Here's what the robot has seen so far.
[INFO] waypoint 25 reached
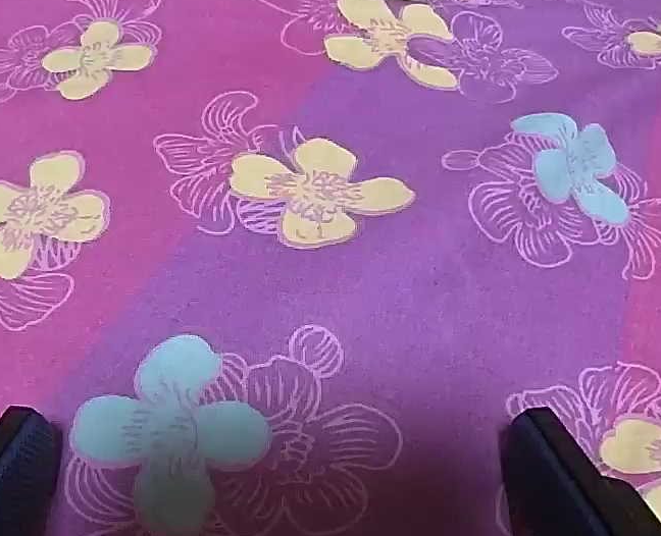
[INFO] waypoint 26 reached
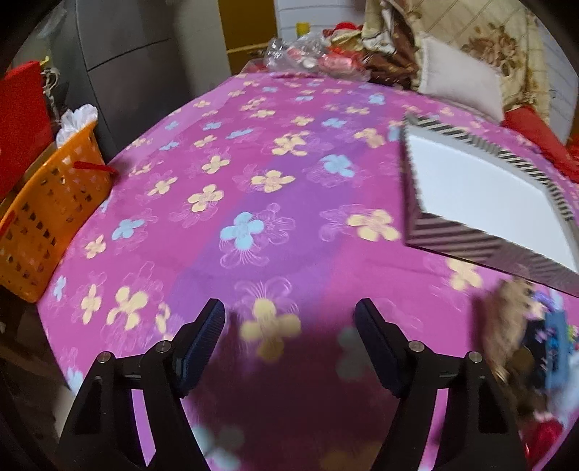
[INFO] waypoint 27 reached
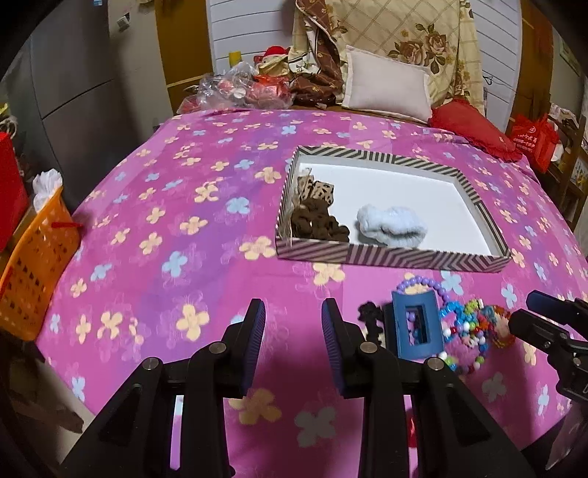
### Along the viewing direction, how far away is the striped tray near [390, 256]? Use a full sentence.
The depth of the striped tray near [390, 256] is 23.1 cm.

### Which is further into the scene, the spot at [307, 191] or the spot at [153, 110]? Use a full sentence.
Of the two, the spot at [307, 191] and the spot at [153, 110], the farther is the spot at [153, 110].

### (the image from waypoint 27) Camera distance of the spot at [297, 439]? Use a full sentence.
The depth of the spot at [297, 439] is 13.9 cm.

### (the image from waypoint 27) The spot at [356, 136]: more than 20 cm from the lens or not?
Yes.

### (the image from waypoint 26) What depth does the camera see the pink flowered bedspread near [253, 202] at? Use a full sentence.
The range from the camera to the pink flowered bedspread near [253, 202] is 20.7 cm.

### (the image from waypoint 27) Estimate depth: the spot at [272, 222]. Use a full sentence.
Judging by eye, the spot at [272, 222] is 30.5 cm from the camera.

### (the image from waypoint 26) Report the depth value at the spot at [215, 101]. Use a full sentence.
The camera is separated from the spot at [215, 101] by 45.2 cm.

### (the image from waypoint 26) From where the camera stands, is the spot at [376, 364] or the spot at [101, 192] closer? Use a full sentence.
Looking at the spot at [376, 364] and the spot at [101, 192], what sits nearer the lens is the spot at [376, 364].

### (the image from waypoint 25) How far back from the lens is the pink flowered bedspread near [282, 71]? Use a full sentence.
Seen from the camera, the pink flowered bedspread near [282, 71] lies at a depth of 18.4 cm.

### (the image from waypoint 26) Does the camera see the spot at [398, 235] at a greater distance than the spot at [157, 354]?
Yes.

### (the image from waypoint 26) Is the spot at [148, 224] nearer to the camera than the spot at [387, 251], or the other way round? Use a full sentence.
Of the spot at [387, 251] and the spot at [148, 224], the one in front from the camera's view is the spot at [387, 251].

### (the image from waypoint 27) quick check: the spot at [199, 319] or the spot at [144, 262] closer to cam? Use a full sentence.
In the comparison between the spot at [199, 319] and the spot at [144, 262], the closer to the camera is the spot at [199, 319].

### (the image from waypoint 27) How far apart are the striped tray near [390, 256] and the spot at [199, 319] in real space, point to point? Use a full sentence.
A straight line from the striped tray near [390, 256] to the spot at [199, 319] would be 21.5 cm long.

